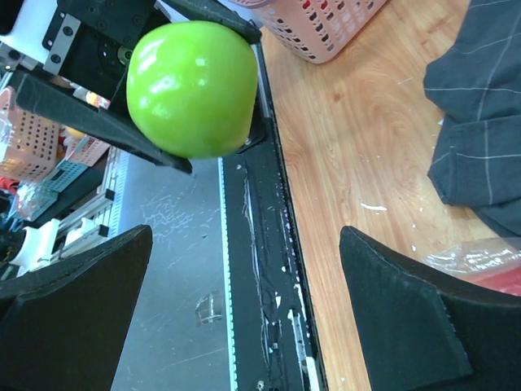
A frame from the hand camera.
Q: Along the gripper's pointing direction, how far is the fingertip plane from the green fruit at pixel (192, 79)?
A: 0.057 meters from the fingertips.
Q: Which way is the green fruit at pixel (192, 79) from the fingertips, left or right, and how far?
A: My estimate is 0.025 meters left.
